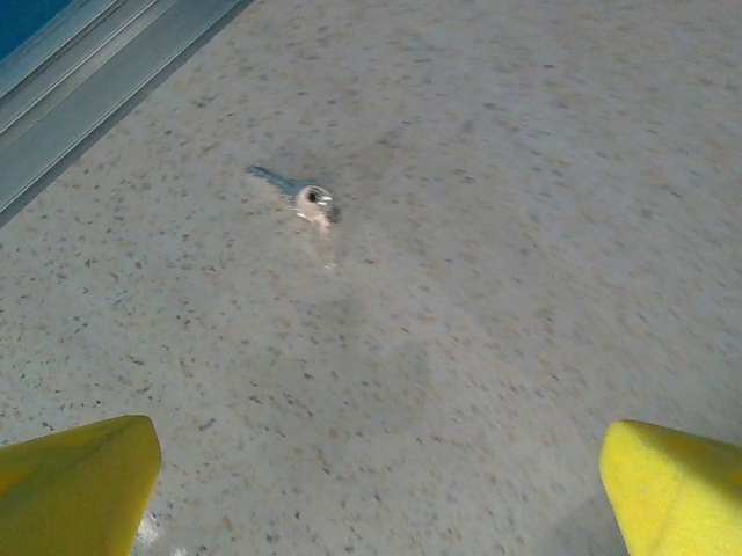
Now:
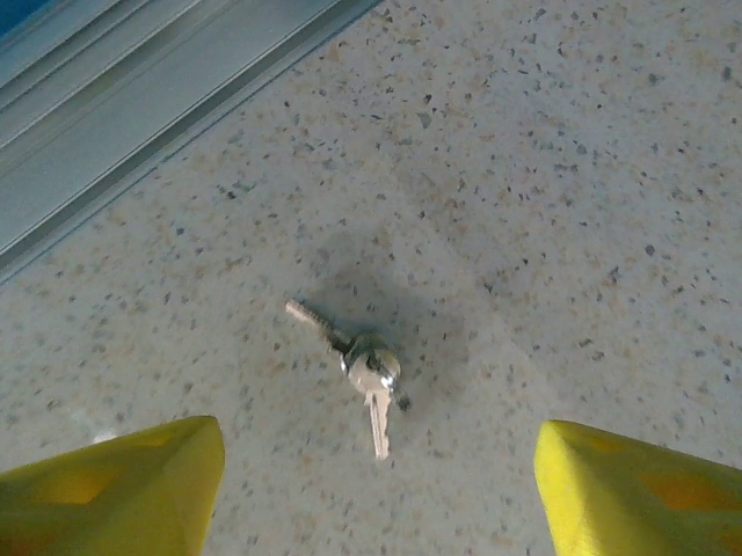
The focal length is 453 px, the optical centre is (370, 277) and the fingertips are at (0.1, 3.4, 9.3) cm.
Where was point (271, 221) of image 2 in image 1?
[230, 118]
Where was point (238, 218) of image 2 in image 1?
[206, 119]
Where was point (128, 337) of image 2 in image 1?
[139, 208]
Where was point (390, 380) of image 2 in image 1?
[325, 204]
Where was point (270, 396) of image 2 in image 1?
[244, 236]
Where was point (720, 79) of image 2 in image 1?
out of view
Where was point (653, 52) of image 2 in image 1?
out of view
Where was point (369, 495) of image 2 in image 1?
[324, 297]
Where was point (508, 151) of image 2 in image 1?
[381, 54]
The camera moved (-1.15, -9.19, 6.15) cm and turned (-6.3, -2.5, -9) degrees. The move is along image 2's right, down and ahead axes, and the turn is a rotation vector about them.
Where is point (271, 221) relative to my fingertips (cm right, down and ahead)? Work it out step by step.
Same point in image 1: (230, 118)
Lens distortion: small
Corrected for the turn = (230, 118) rotated by (6.3, 2.5, 9) degrees = (276, 42)
Shift in y = 42 − 221 = -179 px
Pixels from centre = 42 − 277 = -235 px
Depth = (focal length × move down − pixels from centre × move ahead) ÷ shift = (453 × (-9.19) − (-235) × 6.15) ÷ (-179) = (-4163.07 − (-1445.25)) ÷ (-179) = -2717.82 ÷ (-179) = 15.2 cm
Right of the camera = (x − centre x) × depth ÷ focal length = (271 − 370) × 15.2 ÷ 453 = -3.3 cm
Down from the camera = (y − centre y) × depth ÷ focal length = (221 − 277) × 15.2 ÷ 453 = -1.9 cm
From the fingertips = (right, down, depth) − fingertips = (-3.3, -1.9, 15.2) − (0.1, 3.4, 9.3) = (-3.4, -5.3, 5.9) cm
Between the fingers? no
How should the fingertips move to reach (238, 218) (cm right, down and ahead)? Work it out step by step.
Same point in image 1: (206, 119)
Lens distortion: small
Corrected for the turn = (206, 119) rotated by (6.3, 2.5, 9) degrees = (252, 40)
Shift in y = 40 − 218 = -178 px
Pixels from centre = 40 − 277 = -237 px
Depth = (focal length × move down − pixels from centre × move ahead) ÷ shift = (453 × (-9.19) − (-237) × 6.15) ÷ (-178) = (-4163.07 − (-1457.55)) ÷ (-178) = -2705.52 ÷ (-178) = 15.2 cm
Right of the camera = (x − centre x) × depth ÷ focal length = (238 − 370) × 15.2 ÷ 453 = -4.4 cm
Down from the camera = (y − centre y) × depth ÷ focal length = (218 − 277) × 15.2 ÷ 453 = -2.0 cm
From the fingertips = (right, down, depth) − fingertips = (-4.4, -2.0, 15.2) − (0.1, 3.4, 9.3) = (-4.5, -5.4, 5.9) cm
Between the fingers? no
